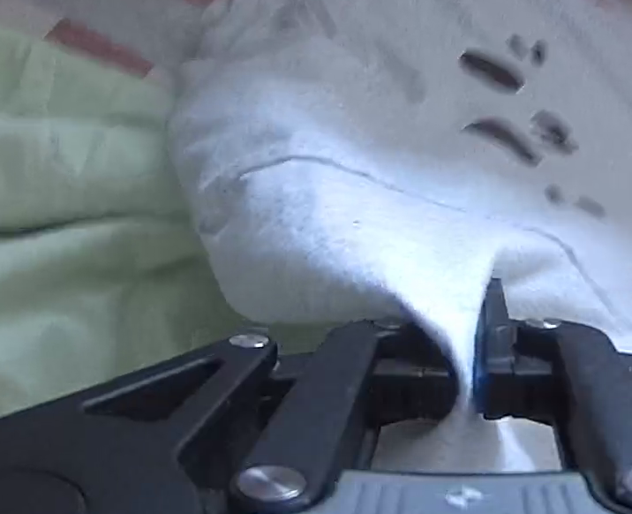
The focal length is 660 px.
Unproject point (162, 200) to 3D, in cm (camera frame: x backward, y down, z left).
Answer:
(-29.2, -2.3, 6.9)

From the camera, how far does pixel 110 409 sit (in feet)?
0.29

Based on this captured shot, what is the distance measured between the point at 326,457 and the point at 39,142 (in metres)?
0.25

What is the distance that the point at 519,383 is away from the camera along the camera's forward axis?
0.334 ft

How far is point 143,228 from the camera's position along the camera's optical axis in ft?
0.93

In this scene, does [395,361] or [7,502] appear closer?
[7,502]

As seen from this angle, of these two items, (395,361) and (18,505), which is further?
(395,361)

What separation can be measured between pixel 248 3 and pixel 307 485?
429mm

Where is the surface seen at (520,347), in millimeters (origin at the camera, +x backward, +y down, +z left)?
(-110, 16, -35)

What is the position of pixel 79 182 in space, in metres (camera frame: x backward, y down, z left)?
(-0.281, -0.029, 0.106)

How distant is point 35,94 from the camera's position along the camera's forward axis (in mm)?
311

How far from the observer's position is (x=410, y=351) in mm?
110

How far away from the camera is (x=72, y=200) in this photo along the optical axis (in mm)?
280

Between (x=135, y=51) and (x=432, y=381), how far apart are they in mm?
356

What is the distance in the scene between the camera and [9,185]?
0.893 ft

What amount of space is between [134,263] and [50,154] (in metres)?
0.06

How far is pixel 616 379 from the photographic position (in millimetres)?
84

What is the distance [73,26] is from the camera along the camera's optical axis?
388 millimetres

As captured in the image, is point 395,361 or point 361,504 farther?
point 395,361

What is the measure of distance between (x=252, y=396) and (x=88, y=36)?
360 millimetres

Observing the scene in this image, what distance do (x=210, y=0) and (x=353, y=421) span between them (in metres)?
0.42
